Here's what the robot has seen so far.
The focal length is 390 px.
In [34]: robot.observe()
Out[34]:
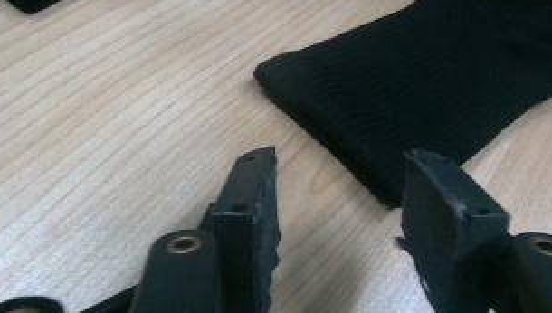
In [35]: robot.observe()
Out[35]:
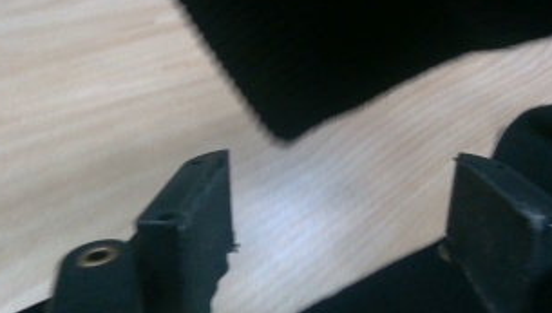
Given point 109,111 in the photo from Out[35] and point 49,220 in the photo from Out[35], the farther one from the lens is point 109,111 in the photo from Out[35].
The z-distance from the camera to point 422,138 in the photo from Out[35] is 25.1 cm.
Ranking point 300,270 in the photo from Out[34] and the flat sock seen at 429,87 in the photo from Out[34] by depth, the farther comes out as the flat sock seen at 429,87 in the photo from Out[34].
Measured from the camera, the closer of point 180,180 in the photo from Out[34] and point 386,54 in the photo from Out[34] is point 180,180 in the photo from Out[34].
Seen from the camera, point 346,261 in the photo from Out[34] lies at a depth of 11.8 cm.
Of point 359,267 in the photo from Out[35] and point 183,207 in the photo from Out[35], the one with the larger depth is point 359,267 in the photo from Out[35].
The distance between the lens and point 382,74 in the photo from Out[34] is 15.6 cm.
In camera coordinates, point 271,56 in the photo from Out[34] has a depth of 16.2 cm.
